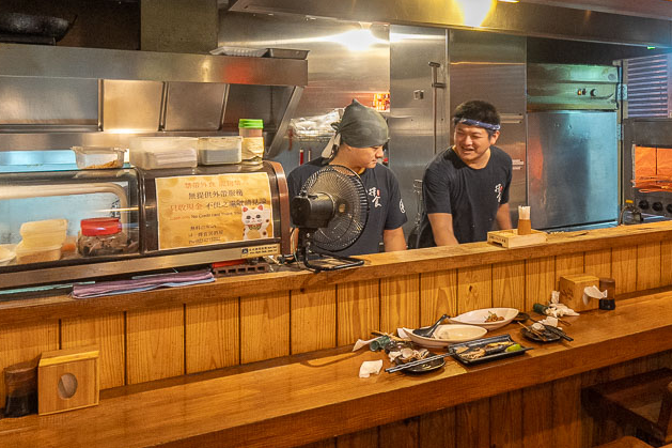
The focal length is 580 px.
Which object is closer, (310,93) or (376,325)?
(376,325)

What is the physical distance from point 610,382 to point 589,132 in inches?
105

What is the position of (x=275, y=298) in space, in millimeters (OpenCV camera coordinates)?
(-189, 242, 2078)

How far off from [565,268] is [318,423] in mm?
1323

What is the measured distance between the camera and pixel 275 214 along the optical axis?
2.16 metres

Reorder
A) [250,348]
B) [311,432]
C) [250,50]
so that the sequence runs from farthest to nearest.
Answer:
[250,50]
[250,348]
[311,432]

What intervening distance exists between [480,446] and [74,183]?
67.1 inches

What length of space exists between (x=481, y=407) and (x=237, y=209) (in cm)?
117

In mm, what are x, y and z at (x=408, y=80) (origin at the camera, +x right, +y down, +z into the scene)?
(551, -1076, 4205)

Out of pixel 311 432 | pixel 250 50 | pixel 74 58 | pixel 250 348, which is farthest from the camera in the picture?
pixel 250 50

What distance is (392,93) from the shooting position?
436cm

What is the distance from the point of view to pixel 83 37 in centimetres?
353

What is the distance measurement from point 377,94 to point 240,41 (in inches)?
43.2

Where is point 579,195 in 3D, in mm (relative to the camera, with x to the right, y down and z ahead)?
(1967, -224, 4410)

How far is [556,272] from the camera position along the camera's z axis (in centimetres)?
246

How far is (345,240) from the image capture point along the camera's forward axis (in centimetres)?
288

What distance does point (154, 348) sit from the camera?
1.99 metres

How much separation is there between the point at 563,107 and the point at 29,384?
3.81 metres

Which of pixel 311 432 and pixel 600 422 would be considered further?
pixel 600 422

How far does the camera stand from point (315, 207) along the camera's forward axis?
6.85 ft

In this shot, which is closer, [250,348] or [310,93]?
[250,348]

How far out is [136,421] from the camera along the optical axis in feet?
5.75

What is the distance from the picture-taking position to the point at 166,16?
3.50 metres
